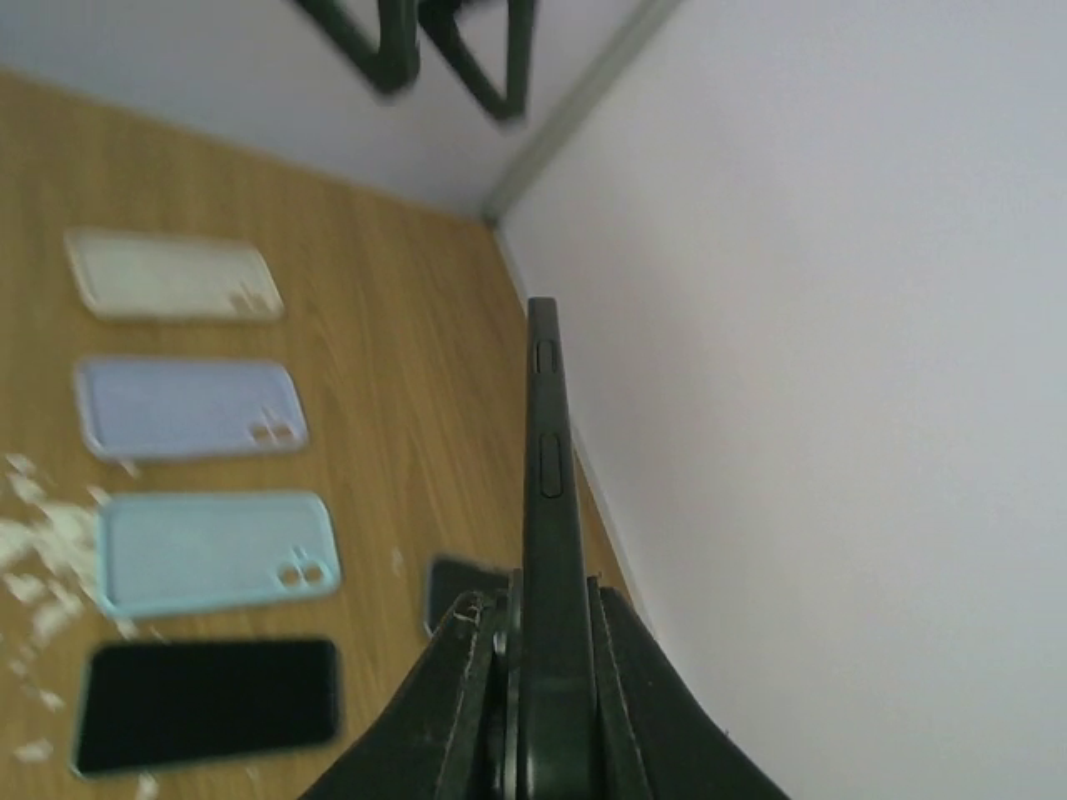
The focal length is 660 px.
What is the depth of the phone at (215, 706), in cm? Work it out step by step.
Real size: about 14.4 cm
Edges: (81, 710), (339, 703)
Apparent size = sqrt((339 - 81)^2 + (710 - 703)^2) = 258 px
Depth = focal length * real size / apparent size = 660 * 14.4 / 258 = 36.8 cm
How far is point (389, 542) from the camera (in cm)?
53.1
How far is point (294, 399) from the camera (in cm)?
54.2
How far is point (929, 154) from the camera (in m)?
0.520
